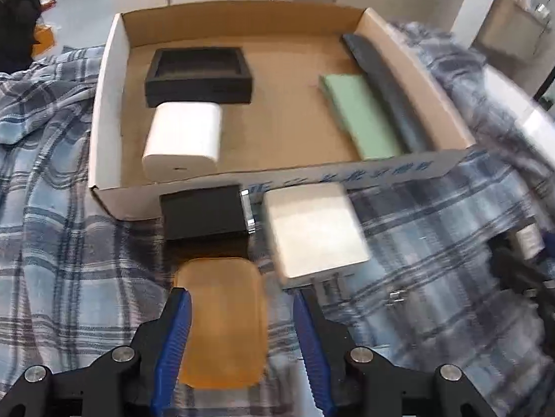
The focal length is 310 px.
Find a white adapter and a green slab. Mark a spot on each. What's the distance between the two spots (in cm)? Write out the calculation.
White adapter: pixel (183, 145), depth: about 15.9 cm
Green slab: pixel (360, 120), depth: about 20.4 cm
Gap across the image: about 12.2 cm
Depth gap = 20.4 - 15.9 = 4.5 cm
Straight-line distance = sqrt(gap across the image^2 + depth gap^2) = sqrt(12.2^2 + 4.5^2) = 13.0 cm
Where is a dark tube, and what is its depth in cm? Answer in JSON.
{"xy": [388, 100], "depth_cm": 20.4}
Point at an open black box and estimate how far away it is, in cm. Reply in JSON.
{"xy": [198, 77], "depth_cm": 17.3}
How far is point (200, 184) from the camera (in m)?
0.141
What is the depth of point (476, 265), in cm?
16.5
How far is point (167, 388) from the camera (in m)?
0.073
